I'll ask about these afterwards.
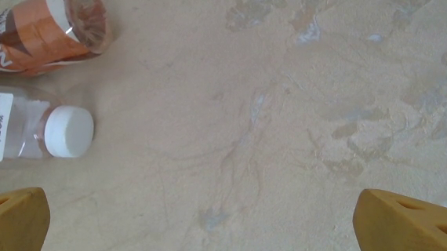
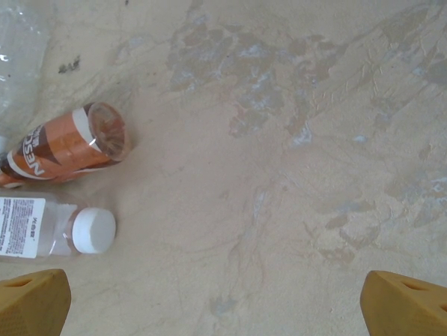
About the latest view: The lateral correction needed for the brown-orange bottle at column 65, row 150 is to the left.
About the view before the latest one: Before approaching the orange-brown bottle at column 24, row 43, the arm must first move 0.13 meters to the left and 0.00 meters up.
